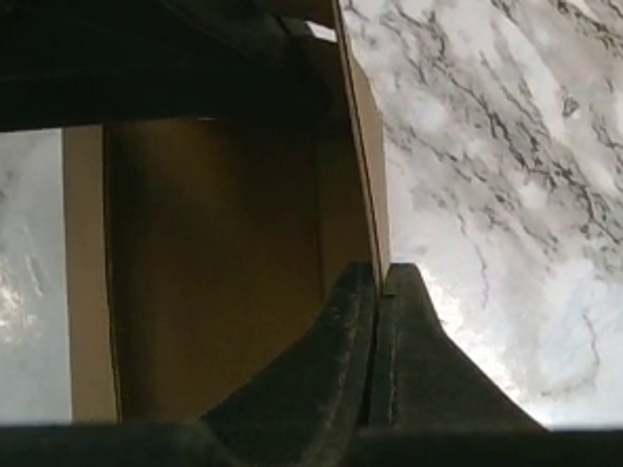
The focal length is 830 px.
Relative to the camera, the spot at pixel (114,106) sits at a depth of 17.0 cm.
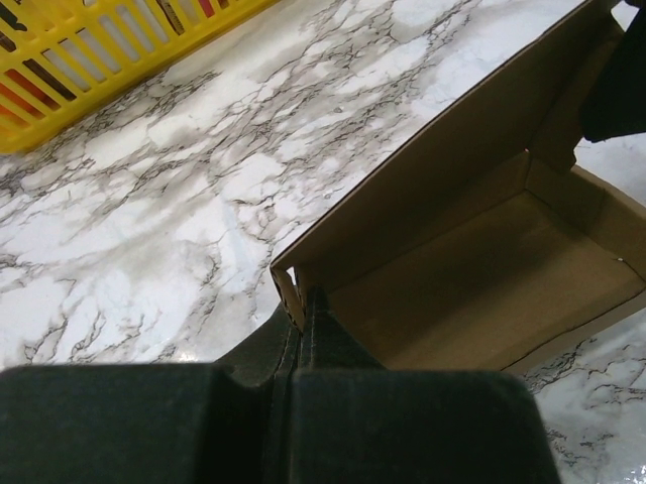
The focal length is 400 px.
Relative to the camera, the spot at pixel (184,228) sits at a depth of 25.4 cm.
